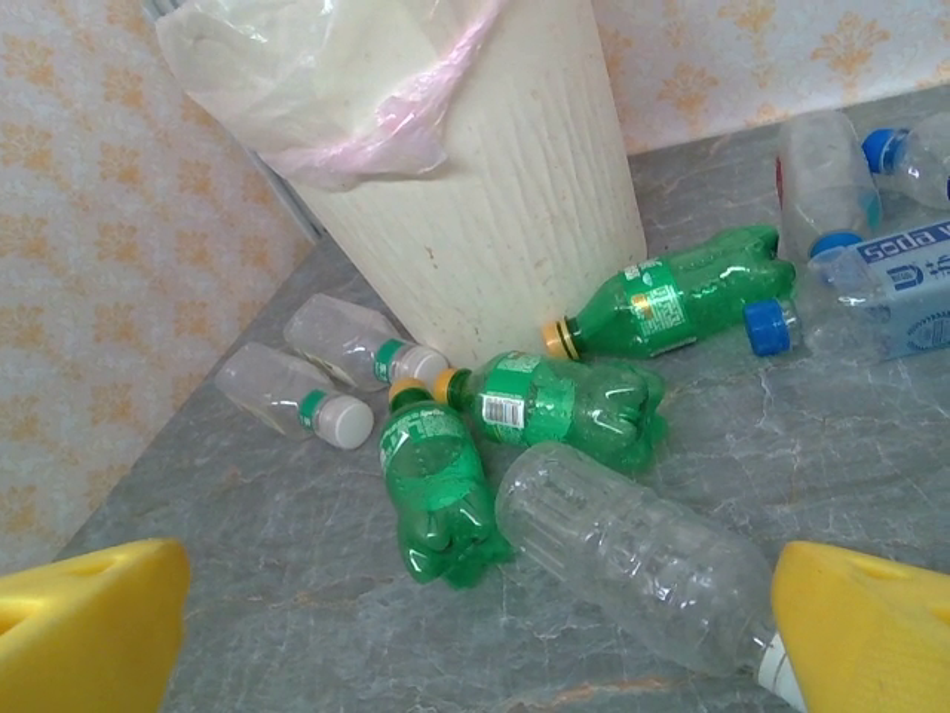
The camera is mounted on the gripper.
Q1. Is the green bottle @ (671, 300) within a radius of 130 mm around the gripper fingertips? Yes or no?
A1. No.

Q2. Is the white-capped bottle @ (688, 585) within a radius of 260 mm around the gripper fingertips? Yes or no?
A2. Yes.

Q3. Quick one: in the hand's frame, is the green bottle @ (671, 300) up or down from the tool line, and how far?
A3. 57 mm down.

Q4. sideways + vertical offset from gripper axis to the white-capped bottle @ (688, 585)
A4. 84 mm right / 115 mm down.

